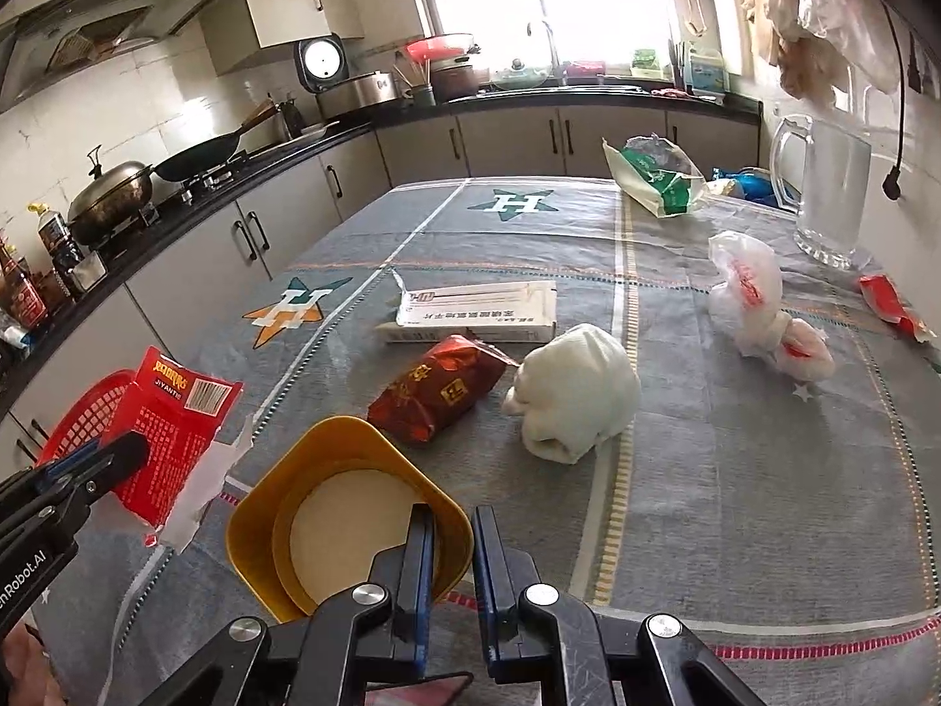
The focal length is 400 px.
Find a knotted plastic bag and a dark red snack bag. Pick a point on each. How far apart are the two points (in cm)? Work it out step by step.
Knotted plastic bag: pixel (760, 301), depth ≈ 17.3 cm
Dark red snack bag: pixel (440, 386), depth ≈ 19.0 cm
Offset across the image ≈ 19.3 cm
Depth offset = 19.0 - 17.3 = 1.7 cm
Straight-line distance = √(offset across the image² + depth offset²) = √(19.3² + 1.7²) = 19.4 cm
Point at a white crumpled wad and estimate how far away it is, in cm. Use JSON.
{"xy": [574, 392], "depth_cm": 14.3}
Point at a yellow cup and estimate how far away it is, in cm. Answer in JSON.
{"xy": [349, 516], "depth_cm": 12.0}
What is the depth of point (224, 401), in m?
0.17
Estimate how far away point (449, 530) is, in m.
0.11
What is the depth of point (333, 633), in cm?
6.3
